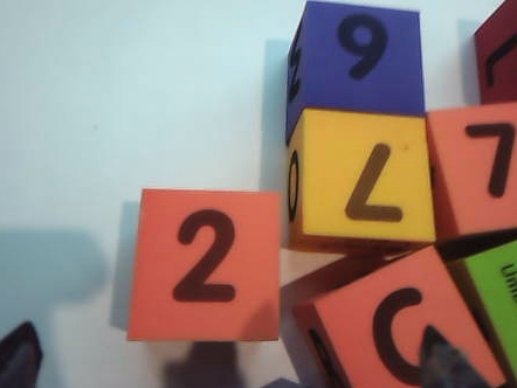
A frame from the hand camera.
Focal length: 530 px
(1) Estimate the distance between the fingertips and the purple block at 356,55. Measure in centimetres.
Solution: Something like 14.9cm.
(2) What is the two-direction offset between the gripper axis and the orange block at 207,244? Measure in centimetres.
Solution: Move 1.6cm to the left and 4.4cm down.
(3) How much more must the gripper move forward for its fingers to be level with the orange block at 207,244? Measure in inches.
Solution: Close to 3.0in.
